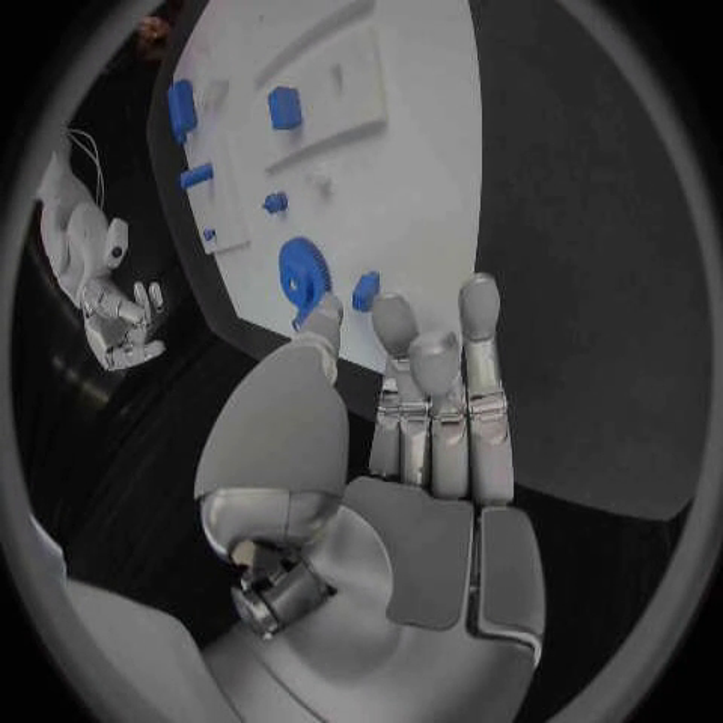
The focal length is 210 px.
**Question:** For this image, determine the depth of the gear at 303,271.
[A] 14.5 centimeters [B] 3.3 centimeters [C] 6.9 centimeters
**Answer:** [A]

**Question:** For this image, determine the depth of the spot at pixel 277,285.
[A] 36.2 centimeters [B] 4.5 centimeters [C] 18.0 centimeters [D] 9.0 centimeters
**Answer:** [C]

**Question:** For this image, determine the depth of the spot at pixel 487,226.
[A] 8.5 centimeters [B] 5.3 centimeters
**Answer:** [A]

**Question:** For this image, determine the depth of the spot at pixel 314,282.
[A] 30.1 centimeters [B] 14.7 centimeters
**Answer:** [B]

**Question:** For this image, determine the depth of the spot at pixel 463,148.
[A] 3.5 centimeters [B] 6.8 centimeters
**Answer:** [B]

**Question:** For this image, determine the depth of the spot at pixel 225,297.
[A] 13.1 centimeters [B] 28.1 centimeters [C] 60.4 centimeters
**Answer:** [B]

